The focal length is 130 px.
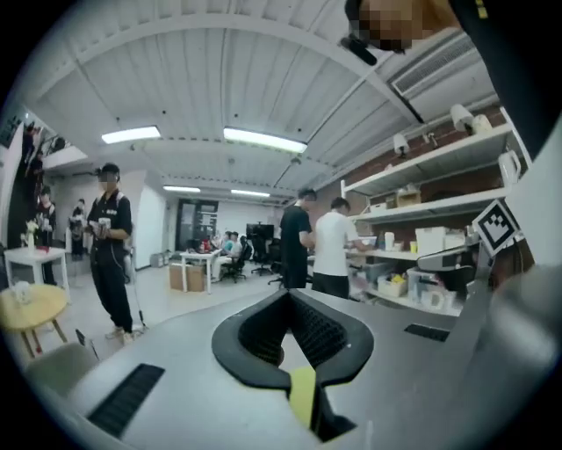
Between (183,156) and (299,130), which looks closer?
(299,130)

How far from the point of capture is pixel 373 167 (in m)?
1.893

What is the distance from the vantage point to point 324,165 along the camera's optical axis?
2848mm

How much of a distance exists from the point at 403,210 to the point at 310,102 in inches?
65.98

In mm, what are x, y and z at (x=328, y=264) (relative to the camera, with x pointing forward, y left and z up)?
(1170, -415, -372)

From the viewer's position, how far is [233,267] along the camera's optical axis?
3.103 meters

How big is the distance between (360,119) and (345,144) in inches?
25.01

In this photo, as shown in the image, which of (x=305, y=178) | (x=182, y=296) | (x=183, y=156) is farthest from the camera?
(x=305, y=178)

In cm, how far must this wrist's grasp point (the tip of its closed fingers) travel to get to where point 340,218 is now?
124.8

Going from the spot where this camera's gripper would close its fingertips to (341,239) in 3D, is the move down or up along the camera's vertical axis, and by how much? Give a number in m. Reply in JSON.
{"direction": "down", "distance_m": 0.092}

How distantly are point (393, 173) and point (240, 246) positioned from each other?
3310 millimetres

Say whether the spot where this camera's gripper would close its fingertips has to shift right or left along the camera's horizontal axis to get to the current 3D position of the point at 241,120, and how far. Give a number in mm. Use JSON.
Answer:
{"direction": "left", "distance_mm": 645}

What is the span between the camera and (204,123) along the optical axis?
1.605 metres

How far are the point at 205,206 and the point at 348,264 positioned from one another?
193.08 inches

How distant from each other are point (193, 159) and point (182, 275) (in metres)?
2.542

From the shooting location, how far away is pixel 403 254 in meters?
0.945

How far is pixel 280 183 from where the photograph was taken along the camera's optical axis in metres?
4.053

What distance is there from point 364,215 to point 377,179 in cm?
44.0

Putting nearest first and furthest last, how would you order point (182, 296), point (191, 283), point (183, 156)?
point (182, 296), point (191, 283), point (183, 156)

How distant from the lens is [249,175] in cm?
352.6

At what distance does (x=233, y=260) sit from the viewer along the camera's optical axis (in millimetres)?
2964

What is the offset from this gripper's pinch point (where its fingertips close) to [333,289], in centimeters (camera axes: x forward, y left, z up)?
(99.8, -44.4, -55.1)

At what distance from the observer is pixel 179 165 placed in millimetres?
2735

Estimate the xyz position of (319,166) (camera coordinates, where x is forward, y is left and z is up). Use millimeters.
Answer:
(2809, -792, 1303)

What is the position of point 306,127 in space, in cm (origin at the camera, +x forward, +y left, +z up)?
(178.9, -34.2, 151.9)

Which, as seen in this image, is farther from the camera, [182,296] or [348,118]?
[182,296]
